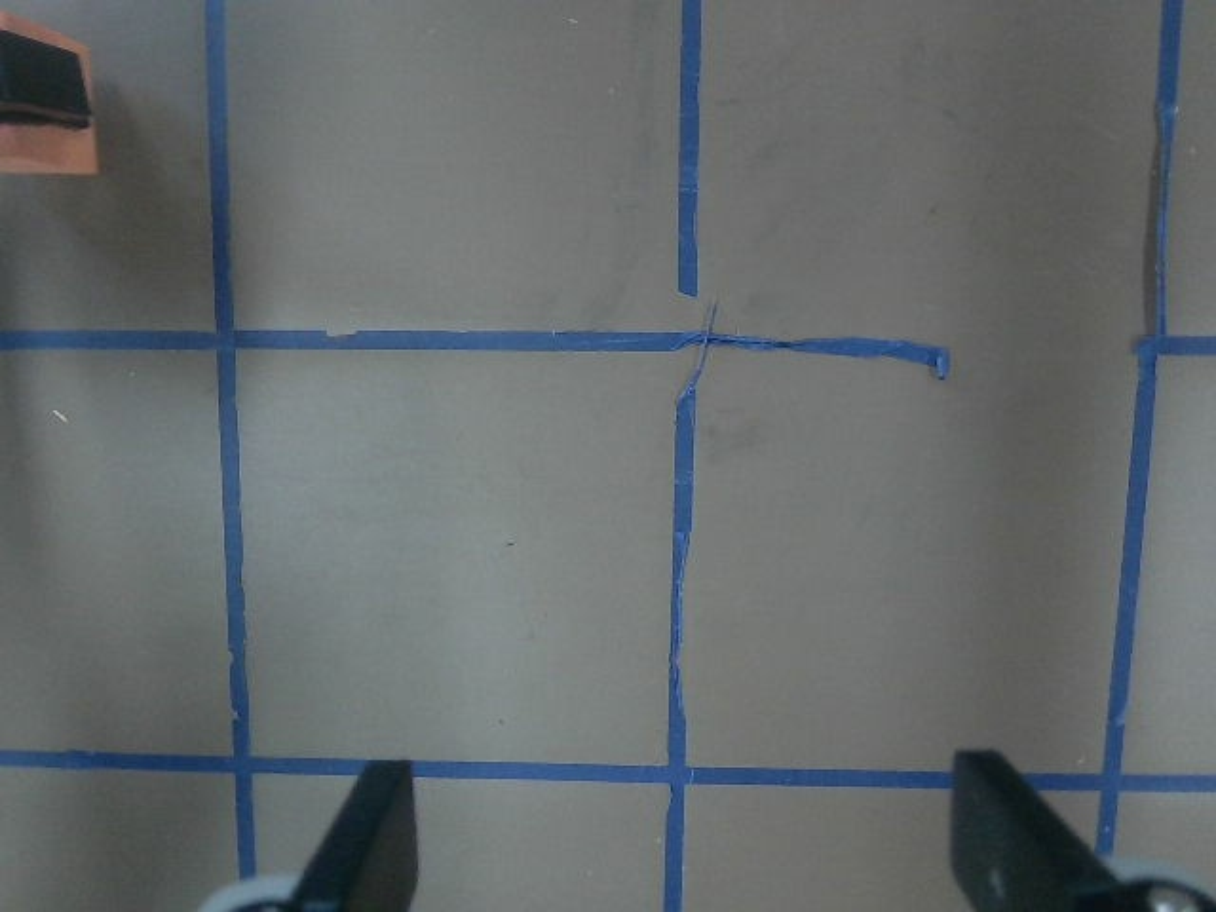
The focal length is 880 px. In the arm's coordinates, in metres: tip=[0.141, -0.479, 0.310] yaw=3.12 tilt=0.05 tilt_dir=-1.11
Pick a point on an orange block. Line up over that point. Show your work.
Orange block: pixel (31, 151)
Where the gripper would land: (654, 532)
Gap right in the image ≈ -0.268 m
Gap up in the image ≈ 0.186 m
Image right, in the arm's axes = (cos(yaw), sin(yaw)) = (cos(3.12), sin(3.12)) = (-1.000, 0.022)
Image up, in the arm's axes = (-sin(yaw), cos(yaw)) = (-0.022, -1.000)
Move = gap right · image right + gap up · image up = -0.268 · (-1.000, 0.022) + 0.186 · (-0.022, -1.000) = (0.264, -0.192) m
Goal = tip + move = (0.141, -0.479) + (0.264, -0.192) = (0.405, -0.671) m
Length of the move = √(0.264² + (-0.192)²) = 0.326 m
Lined up already (within 0.02 m)? 0.326 ≥ 0.02, so no
